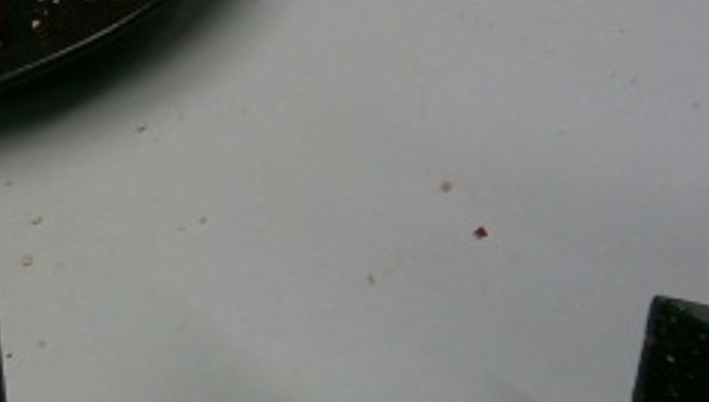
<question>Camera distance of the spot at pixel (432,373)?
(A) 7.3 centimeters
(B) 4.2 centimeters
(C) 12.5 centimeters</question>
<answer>(C)</answer>
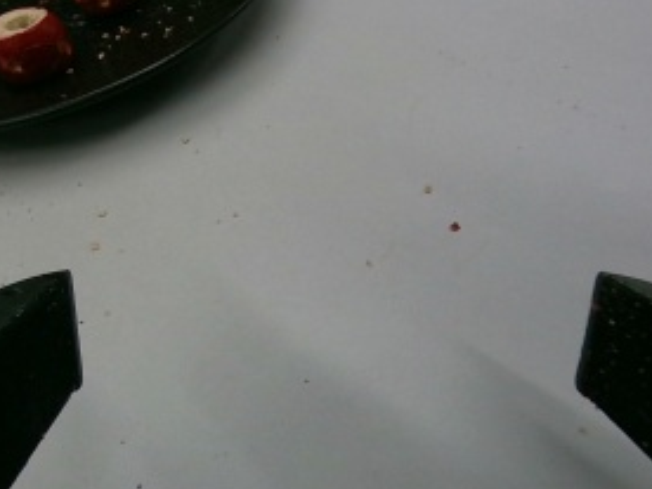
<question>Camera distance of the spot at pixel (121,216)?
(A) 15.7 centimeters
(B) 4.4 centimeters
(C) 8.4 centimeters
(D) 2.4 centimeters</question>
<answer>(A)</answer>
